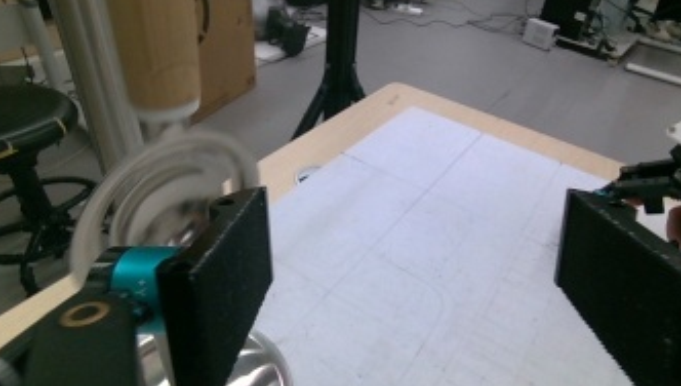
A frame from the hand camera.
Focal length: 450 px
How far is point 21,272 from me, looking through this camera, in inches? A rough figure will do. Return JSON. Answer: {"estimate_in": 43}
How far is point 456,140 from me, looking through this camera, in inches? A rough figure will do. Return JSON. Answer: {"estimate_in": 26}
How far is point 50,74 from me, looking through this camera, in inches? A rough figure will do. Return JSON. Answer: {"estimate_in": 69}
